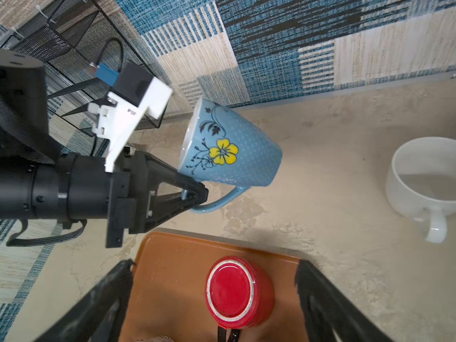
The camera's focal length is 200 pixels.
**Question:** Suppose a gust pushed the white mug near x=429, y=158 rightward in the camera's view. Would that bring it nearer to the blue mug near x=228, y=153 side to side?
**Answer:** no

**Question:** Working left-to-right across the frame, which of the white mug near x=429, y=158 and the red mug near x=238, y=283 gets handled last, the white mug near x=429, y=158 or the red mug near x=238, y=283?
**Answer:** the white mug

